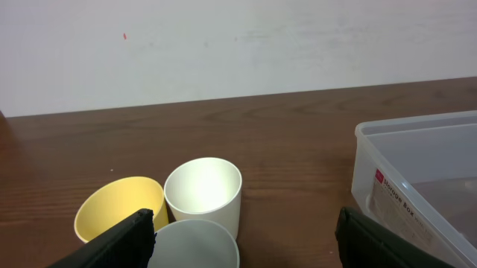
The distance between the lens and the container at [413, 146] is 29 cm.
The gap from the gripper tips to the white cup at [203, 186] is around 18 cm.
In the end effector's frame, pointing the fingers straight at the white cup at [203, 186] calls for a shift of 4 cm to the left and 10 cm down.
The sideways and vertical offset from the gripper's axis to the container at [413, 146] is 21 cm to the right and 7 cm down.
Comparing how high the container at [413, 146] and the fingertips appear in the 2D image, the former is higher.
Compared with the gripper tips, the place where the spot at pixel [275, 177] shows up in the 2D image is higher.
